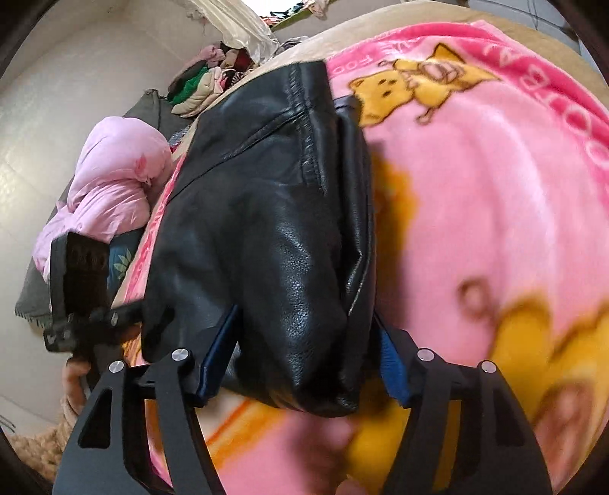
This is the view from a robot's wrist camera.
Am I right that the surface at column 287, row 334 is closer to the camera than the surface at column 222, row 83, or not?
yes
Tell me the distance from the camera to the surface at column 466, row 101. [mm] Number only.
153
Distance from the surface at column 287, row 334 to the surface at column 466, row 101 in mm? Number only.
256
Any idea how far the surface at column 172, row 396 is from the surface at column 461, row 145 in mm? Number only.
230
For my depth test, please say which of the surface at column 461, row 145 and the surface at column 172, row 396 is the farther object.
surface at column 461, row 145
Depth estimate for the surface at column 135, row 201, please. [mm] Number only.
734
